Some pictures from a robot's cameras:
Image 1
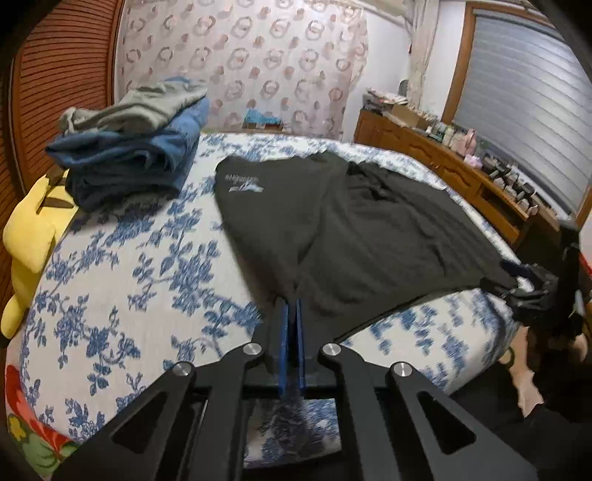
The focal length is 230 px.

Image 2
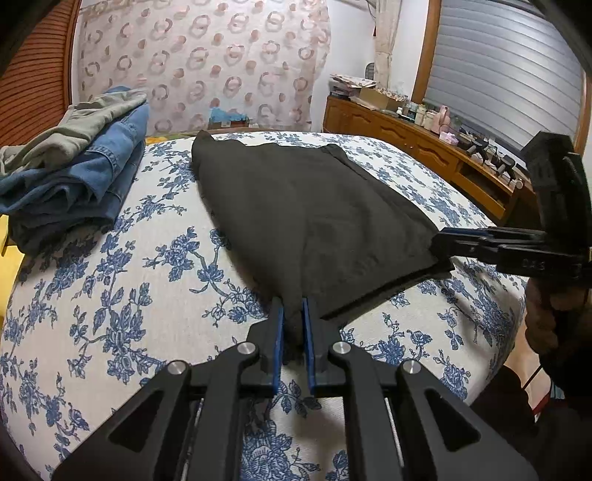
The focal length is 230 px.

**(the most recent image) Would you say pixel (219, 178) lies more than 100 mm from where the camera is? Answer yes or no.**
Yes.

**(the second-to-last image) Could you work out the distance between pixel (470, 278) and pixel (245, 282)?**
Roughly 235 mm.

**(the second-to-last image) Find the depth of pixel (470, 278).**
Roughly 198 mm.

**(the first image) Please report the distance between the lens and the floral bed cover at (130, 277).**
Roughly 138 mm.

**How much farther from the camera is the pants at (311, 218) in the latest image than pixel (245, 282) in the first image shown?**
25 mm.

